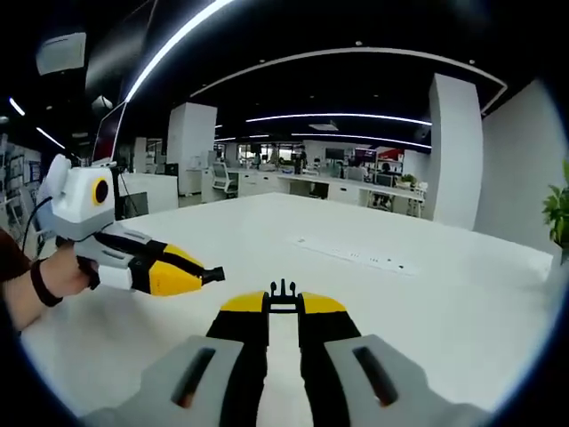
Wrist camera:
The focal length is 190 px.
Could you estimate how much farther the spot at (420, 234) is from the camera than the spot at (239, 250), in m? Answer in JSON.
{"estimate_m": 0.14}
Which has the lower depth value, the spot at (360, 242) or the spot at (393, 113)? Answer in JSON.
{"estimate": "spot at (360, 242)"}
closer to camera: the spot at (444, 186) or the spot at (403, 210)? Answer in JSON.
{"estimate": "spot at (444, 186)"}
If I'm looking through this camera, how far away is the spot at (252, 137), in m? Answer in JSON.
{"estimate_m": 4.65}
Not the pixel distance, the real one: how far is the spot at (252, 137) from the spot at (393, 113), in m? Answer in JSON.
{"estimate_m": 3.60}
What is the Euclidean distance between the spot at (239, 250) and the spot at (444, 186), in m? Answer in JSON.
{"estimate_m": 2.22}
